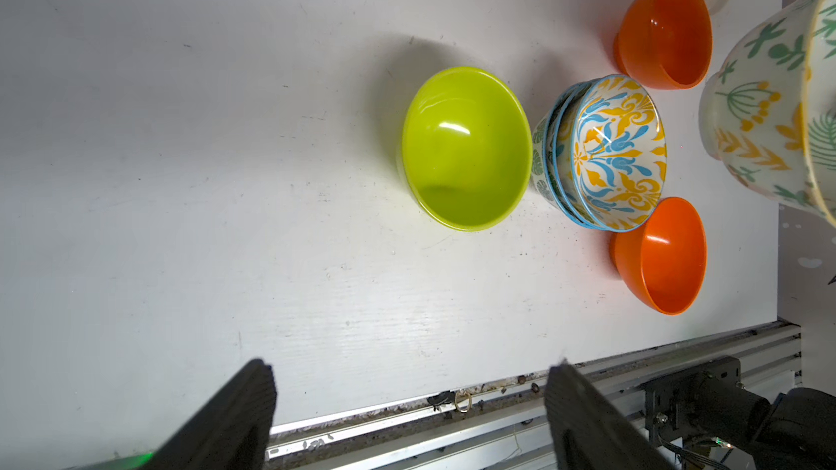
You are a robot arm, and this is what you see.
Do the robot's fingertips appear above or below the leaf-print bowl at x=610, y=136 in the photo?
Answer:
In the photo, the robot's fingertips are below the leaf-print bowl at x=610, y=136.
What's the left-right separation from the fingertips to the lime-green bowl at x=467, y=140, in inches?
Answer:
Probably 1.8in right.
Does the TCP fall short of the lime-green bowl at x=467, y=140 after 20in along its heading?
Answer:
no
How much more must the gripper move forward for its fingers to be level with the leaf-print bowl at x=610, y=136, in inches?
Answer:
Around 9.2in forward.
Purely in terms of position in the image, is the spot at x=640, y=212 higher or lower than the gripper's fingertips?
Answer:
The spot at x=640, y=212 is higher in the image.
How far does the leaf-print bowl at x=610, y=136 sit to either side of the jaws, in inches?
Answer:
For the leaf-print bowl at x=610, y=136: 7.1in right.
